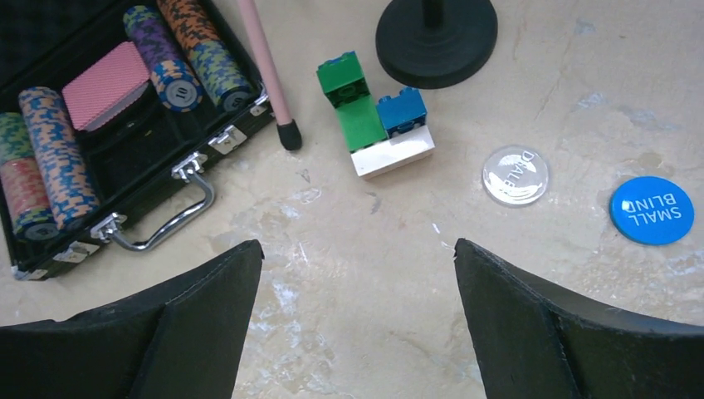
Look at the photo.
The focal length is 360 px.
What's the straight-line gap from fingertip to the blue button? 23.4 centimeters.
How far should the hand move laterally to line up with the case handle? Left by 15.2 centimeters.
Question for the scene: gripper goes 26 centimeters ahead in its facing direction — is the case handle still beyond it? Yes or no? No.
